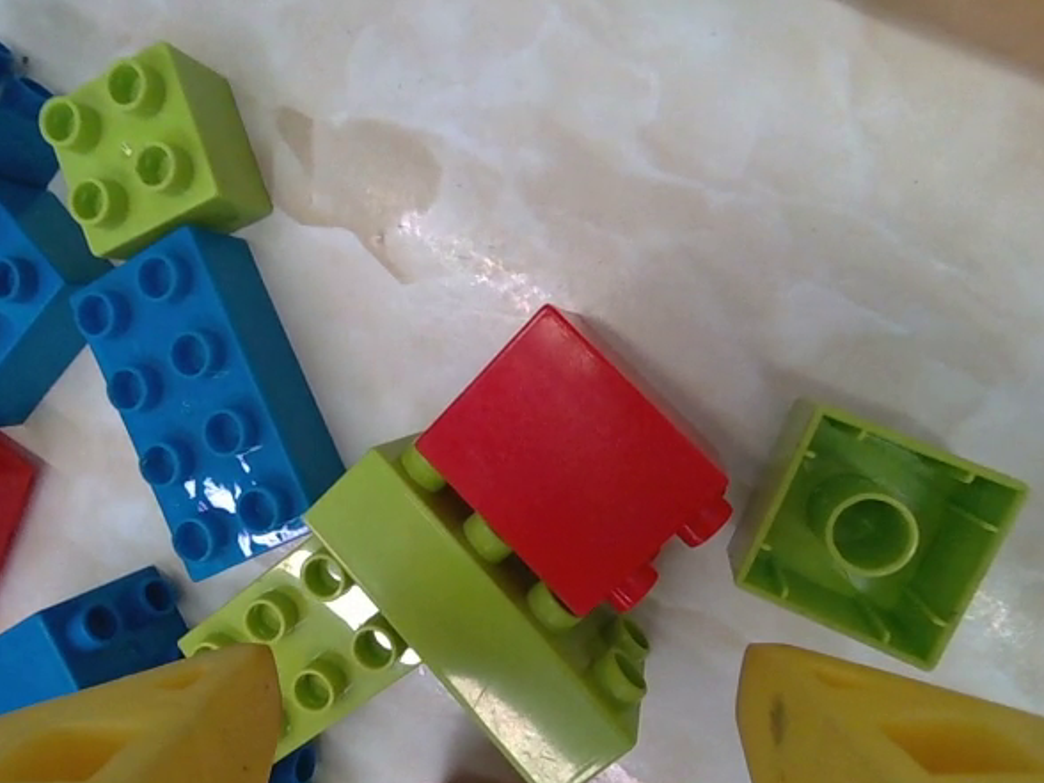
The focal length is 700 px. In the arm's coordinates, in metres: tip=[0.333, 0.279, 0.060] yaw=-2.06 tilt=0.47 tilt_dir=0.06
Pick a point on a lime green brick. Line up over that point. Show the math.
Lime green brick: pixel (549, 679)
Where the gripper would land: (537, 632)
Offset right in the picture ≈ 0.002 m
Offset up in the picture ≈ -0.008 m
Picture right, in the arm's axes = (cos(yaw), sin(yaw)) = (cos(-2.06), sin(-2.06)) = (-0.470, -0.883)
Picture up, in the arm's axes = (-sin(yaw), cos(yaw)) = (0.883, -0.470)
Move = offset right × picture right + offset up × picture up = 0.002 × (-0.470, -0.883) + (-0.008) × (0.883, -0.470) = (-0.008, 0.002) m
Target = tip + move = (0.333, 0.279) + (-0.008, 0.002) = (0.325, 0.281) m
Length of the move = √((-0.008)² + 0.002²) = 0.008 m
Lined up before the move (within 0.02 m)? 0.008 < 0.02, so yes
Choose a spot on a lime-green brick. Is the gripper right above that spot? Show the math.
Lime-green brick: pixel (151, 142)
Where the gripper would land: (537, 632)
Offset right in the picture ≈ -0.074 m
Offset up in the picture ≈ 0.084 m
Picture right, in the arm's axes = (cos(yaw), sin(yaw)) = (cos(-2.06), sin(-2.06)) = (-0.470, -0.883)
Picture up, in the arm's axes = (-sin(yaw), cos(yaw)) = (0.883, -0.470)
Move = offset right × picture right + offset up × picture up = -0.074 × (-0.470, -0.883) + 0.084 × (0.883, -0.470) = (0.109, 0.026) m
Target = tip + move = (0.333, 0.279) + (0.109, 0.026) = (0.442, 0.305) m
Length of the move = √(0.109² + 0.026²) = 0.112 m
Lined up (within 0.02 m)? 0.112 ≥ 0.02, so no
